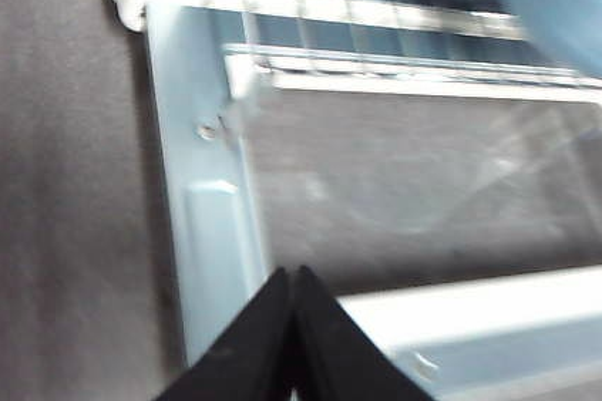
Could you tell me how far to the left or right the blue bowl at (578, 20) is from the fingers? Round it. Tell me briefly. Measured left/right from the fingertips, the blue bowl at (578, 20) sits 0.11 m right.
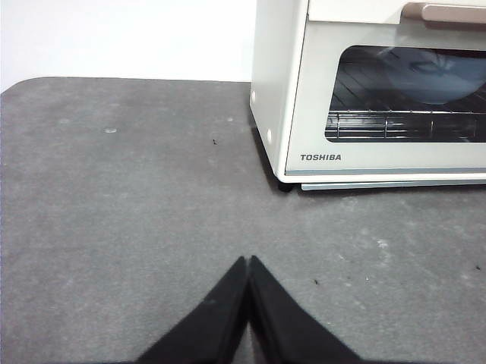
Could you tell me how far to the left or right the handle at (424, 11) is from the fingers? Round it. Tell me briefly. Measured left/right from the fingertips, the handle at (424, 11) sits 0.12 m right.
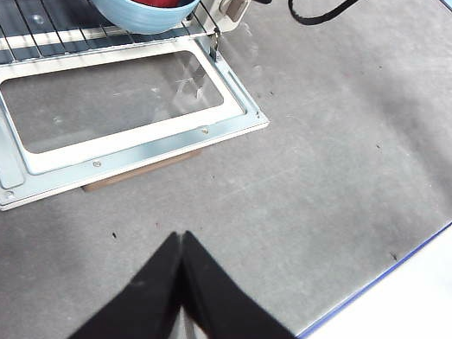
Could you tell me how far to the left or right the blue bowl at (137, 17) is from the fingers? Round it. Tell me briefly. Measured left/right from the fingertips, the blue bowl at (137, 17) sits 0.04 m left.
